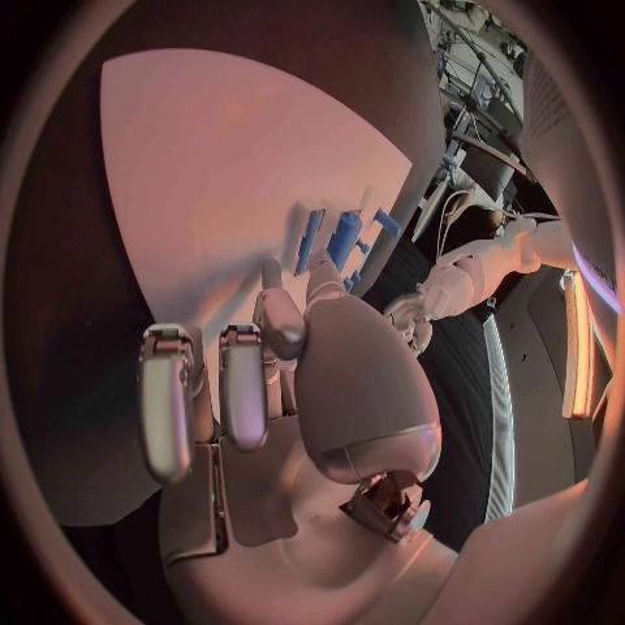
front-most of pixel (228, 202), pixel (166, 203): Pixel (166, 203).
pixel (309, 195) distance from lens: 124 millimeters.
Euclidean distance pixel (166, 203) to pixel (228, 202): 33 millimeters.
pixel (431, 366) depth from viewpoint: 1111 millimeters.
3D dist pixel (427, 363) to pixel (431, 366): 48 millimeters.
